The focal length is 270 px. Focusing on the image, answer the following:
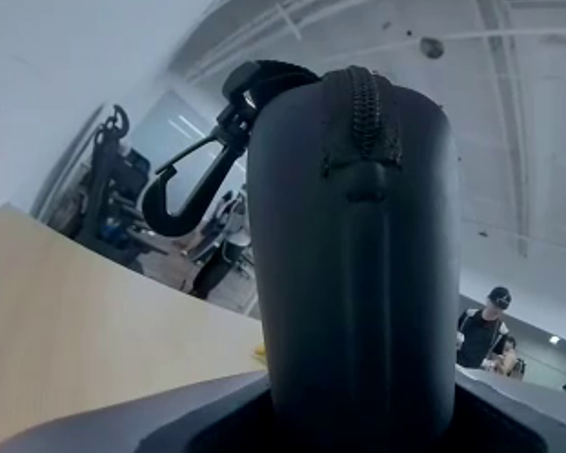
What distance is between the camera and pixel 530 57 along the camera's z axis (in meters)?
1.510

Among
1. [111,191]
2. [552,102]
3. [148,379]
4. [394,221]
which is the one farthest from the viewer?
[111,191]

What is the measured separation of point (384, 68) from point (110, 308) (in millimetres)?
3613

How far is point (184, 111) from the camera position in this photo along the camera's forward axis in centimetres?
528.6

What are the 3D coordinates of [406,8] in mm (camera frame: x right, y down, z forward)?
(1032, -2122, 2055)

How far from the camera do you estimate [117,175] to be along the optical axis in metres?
2.786

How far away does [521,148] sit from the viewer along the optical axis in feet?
7.542

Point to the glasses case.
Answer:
(357, 321)

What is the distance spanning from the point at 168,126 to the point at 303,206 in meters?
5.890

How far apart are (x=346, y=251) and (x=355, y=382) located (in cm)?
3.7

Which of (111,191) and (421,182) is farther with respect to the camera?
(111,191)

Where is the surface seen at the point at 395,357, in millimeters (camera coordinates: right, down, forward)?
(30, 37, 67)

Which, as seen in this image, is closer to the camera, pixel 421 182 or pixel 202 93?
pixel 421 182

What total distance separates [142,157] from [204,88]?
3154 millimetres

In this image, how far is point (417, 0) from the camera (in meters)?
1.903

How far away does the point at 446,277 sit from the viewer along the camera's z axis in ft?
0.228

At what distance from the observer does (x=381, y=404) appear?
0.067 metres

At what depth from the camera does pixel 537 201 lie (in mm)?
2728
